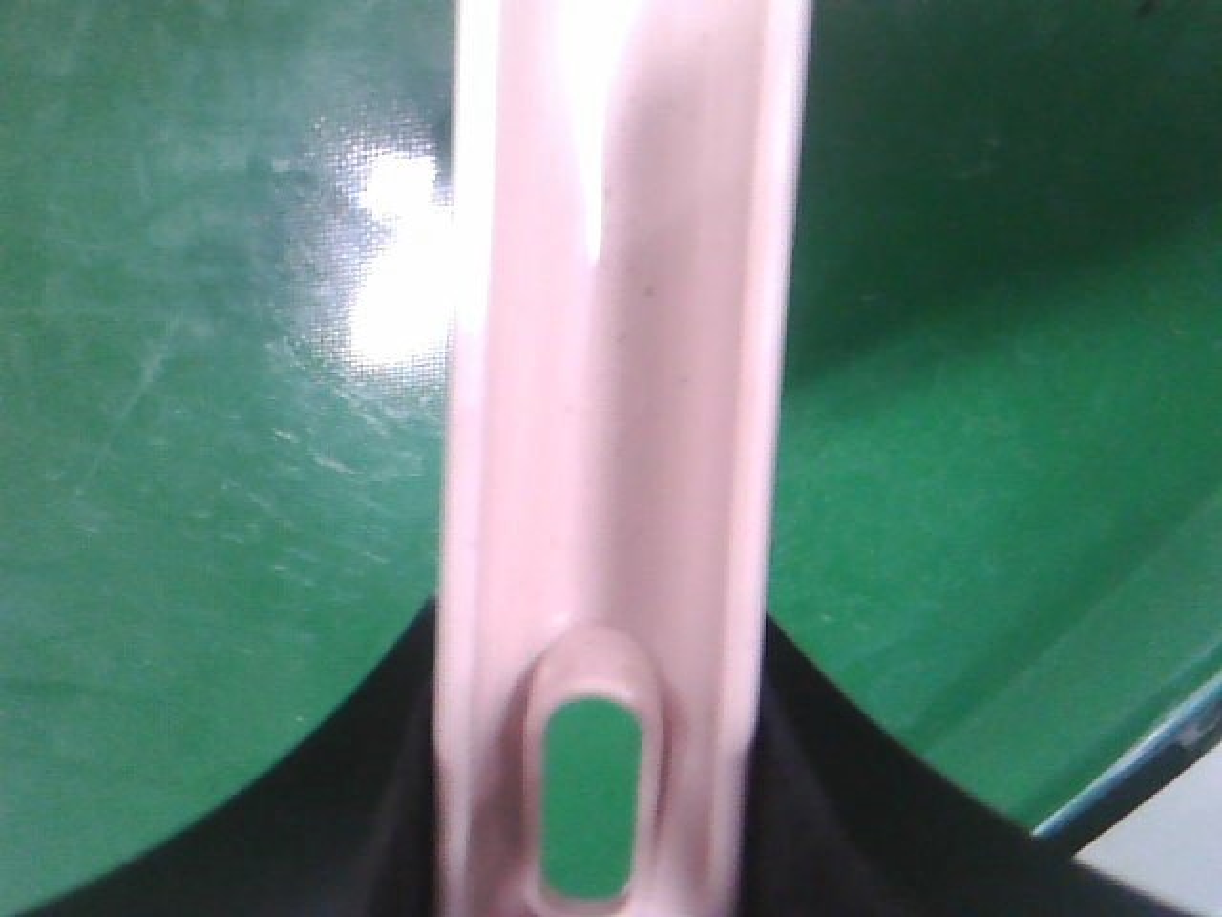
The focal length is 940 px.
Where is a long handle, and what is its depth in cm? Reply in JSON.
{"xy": [625, 157], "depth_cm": 10.9}
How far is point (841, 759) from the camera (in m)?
0.078
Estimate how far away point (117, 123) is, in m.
0.172
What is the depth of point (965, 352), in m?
0.176
